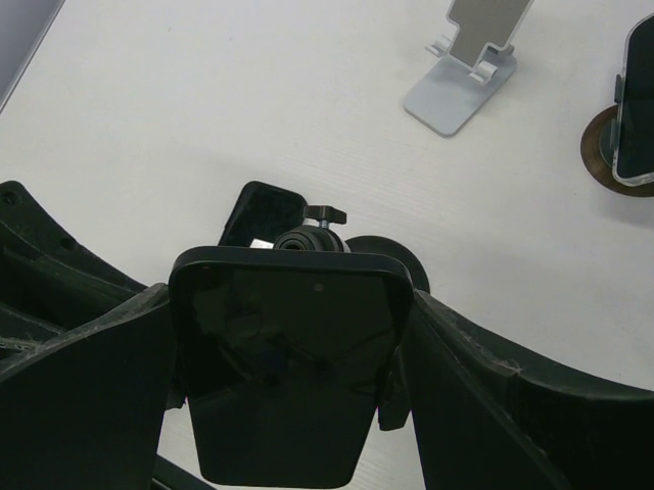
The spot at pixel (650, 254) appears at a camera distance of 15.8 in.
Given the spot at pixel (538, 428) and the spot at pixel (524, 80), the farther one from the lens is the spot at pixel (524, 80).
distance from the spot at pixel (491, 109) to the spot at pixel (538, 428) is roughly 17.5 in
